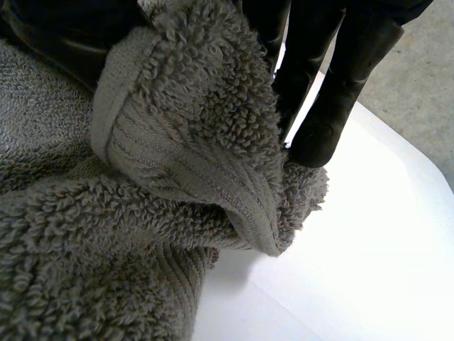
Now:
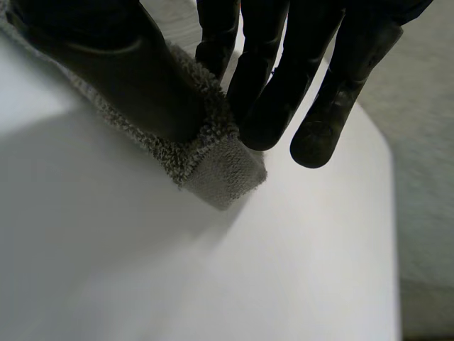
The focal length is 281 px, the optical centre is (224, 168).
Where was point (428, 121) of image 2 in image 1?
out of view
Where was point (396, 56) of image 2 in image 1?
[425, 80]
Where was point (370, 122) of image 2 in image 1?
[412, 147]
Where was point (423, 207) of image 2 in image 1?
out of view
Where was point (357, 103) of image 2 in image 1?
[394, 130]
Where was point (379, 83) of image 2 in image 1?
[413, 108]
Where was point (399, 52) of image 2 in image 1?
[427, 76]
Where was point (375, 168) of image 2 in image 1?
[440, 197]
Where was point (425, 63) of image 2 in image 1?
out of view
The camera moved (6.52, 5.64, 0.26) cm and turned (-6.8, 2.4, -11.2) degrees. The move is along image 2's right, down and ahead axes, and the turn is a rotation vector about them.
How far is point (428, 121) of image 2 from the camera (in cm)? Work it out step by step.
Same point in image 1: out of view, so can't triangulate
Estimated depth ≈ 53.6 cm
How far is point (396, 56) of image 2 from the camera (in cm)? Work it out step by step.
Same point in image 1: (425, 80)
Lens distortion: small
Without the rotation = (425, 80) rotated by (6.8, -2.4, 11.2) degrees = (431, 86)
Parallax in x = 431 − 396 = 35 px
Pixels from centre = 431 − 224 = 207 px
Depth = (focal length × move right − pixels from centre × move ahead) ÷ parallax = (281 × 6.52 − 207 × 0.26) ÷ 35 = (1832.12 − 53.82) ÷ 35 = 1778.3 ÷ 35 = 50.8 cm
